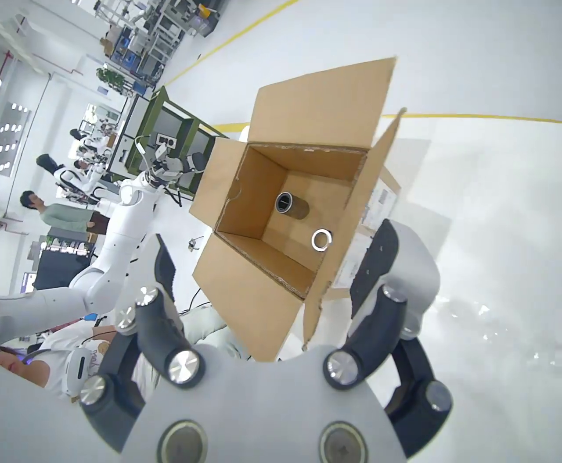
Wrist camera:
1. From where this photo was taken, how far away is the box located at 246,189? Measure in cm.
53.2 cm
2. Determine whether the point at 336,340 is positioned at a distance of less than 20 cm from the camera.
nope
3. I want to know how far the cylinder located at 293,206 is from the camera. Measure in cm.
49.0 cm
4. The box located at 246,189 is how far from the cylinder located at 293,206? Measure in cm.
12.9 cm
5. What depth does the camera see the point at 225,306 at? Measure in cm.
40.1 cm
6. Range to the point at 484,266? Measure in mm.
281 mm
